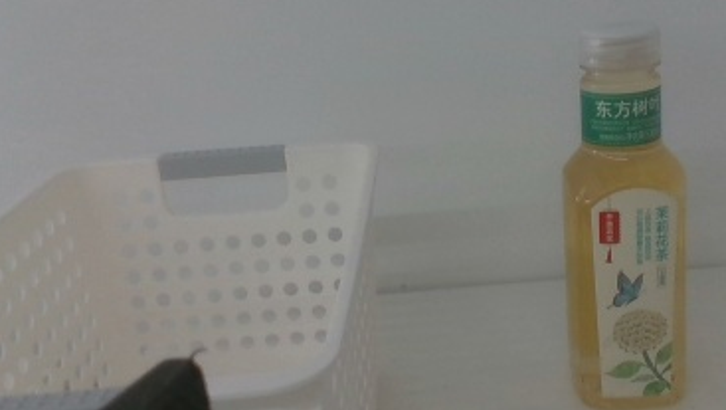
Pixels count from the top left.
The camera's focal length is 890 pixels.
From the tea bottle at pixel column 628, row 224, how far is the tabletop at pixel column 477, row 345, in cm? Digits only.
18
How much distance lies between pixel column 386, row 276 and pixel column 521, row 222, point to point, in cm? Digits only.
11
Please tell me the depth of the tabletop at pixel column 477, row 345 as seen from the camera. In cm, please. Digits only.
58
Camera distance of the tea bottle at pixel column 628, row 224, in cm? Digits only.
43
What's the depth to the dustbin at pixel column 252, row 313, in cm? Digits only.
56
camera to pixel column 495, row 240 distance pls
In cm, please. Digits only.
65
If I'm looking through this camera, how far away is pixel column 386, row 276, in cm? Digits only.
67
